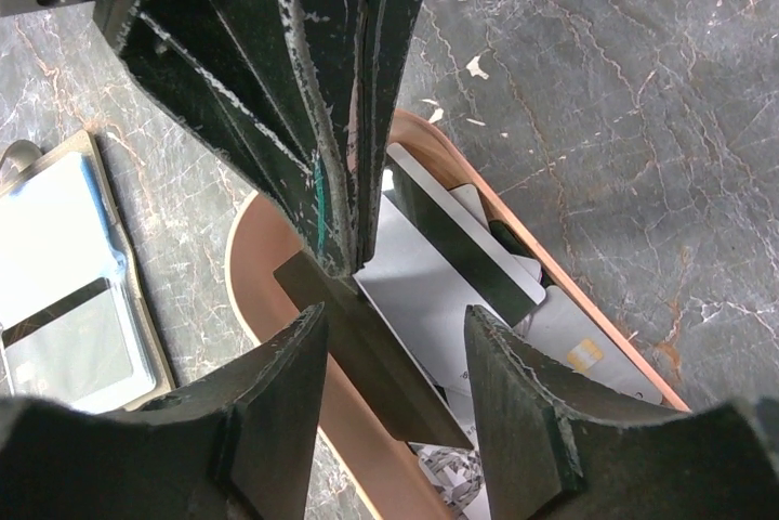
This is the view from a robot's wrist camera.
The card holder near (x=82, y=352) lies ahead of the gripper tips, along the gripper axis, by 1.3 inches.
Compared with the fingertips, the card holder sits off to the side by 6.4 inches to the left.
